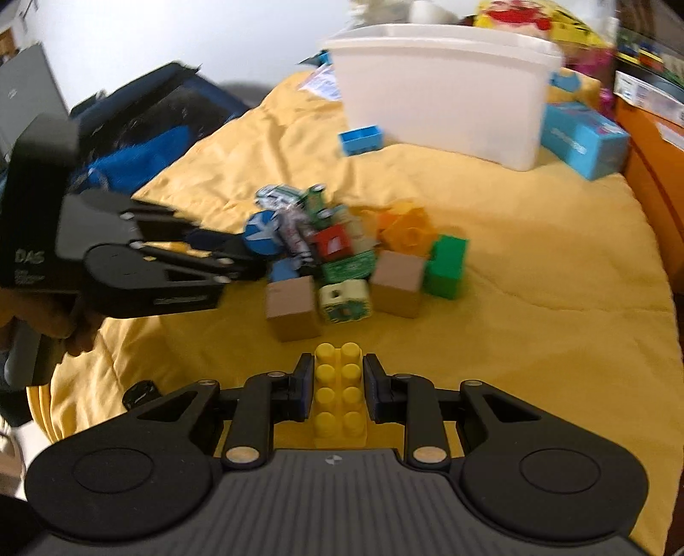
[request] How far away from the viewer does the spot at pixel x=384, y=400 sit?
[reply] Approximately 9.3 centimeters.
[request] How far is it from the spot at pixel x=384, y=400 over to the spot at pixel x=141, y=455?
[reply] 7.0 centimeters or so.
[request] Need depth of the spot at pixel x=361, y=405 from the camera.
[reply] Maybe 11.4 centimeters.
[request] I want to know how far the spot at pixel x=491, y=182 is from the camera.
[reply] Approximately 28.0 centimeters.
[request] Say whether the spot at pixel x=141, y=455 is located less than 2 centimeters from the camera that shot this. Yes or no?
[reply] No.
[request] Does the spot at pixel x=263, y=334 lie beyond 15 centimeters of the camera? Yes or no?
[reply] Yes.
